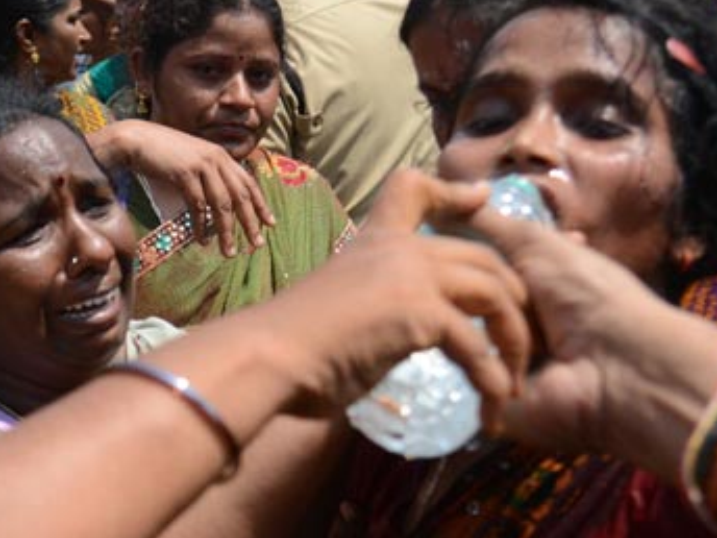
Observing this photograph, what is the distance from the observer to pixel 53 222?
2.26 meters

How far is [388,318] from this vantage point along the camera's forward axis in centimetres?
113

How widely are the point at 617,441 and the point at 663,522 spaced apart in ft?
1.07

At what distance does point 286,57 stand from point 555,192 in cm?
204

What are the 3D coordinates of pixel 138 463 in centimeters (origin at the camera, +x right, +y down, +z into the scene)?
(-17, 15, 99)

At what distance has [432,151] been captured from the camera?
3.68 metres

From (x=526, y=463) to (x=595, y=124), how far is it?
16.4 inches

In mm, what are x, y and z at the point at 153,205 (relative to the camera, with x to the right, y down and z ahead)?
(-449, -140, 2814)

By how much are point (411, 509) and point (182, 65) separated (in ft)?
5.79

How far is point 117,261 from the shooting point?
7.63ft

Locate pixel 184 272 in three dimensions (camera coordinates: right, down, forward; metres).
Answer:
(-0.38, 0.01, 2.83)

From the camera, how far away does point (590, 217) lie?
1602 millimetres

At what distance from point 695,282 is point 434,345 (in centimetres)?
72

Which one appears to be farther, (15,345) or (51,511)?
(15,345)

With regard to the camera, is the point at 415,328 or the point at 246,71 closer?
the point at 415,328

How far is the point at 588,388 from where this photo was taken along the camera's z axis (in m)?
1.23

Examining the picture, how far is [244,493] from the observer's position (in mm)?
1551

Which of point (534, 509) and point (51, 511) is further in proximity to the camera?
point (534, 509)

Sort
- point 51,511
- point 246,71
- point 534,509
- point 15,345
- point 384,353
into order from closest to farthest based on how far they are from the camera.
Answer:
point 51,511, point 384,353, point 534,509, point 15,345, point 246,71

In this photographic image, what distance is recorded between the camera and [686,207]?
1712 millimetres

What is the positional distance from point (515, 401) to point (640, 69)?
59 cm

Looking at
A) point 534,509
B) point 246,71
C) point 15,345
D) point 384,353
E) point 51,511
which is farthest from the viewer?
point 246,71

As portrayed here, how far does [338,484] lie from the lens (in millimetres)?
1777
